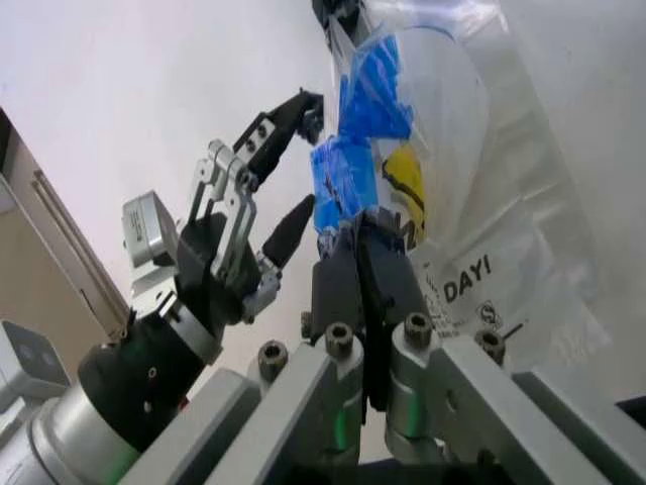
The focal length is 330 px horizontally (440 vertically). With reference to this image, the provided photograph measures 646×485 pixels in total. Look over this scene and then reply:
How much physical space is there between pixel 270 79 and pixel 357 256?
1.370ft

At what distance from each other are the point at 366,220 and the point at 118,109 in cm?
67.8

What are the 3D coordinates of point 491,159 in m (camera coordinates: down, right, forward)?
(-0.072, 0.199, 0.378)

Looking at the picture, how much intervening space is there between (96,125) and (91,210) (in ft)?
0.61

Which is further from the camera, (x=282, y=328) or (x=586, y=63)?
(x=282, y=328)

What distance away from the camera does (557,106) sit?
0.35 meters

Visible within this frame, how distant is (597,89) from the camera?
1.097 feet

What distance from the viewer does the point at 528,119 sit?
1.156ft

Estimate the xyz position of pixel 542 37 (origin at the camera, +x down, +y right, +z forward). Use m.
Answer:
(-0.160, 0.233, 0.340)

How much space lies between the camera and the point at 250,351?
2.363 ft

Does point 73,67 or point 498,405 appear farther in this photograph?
point 73,67

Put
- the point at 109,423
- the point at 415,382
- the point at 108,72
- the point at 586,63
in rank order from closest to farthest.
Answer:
the point at 415,382 < the point at 109,423 < the point at 586,63 < the point at 108,72

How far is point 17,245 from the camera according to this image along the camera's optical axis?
182.8cm

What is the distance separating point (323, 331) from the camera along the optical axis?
0.303ft

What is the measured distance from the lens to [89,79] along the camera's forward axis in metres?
0.64

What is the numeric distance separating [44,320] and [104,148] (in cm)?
164.5

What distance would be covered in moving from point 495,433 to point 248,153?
169 millimetres

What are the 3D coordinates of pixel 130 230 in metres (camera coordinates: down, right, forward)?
(-0.006, -0.131, 0.227)

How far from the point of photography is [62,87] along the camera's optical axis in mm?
683

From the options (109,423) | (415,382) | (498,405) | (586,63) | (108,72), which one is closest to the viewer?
(498,405)

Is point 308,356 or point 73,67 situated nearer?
point 308,356

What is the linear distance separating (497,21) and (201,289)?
34.1 centimetres

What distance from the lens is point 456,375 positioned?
2.82 inches
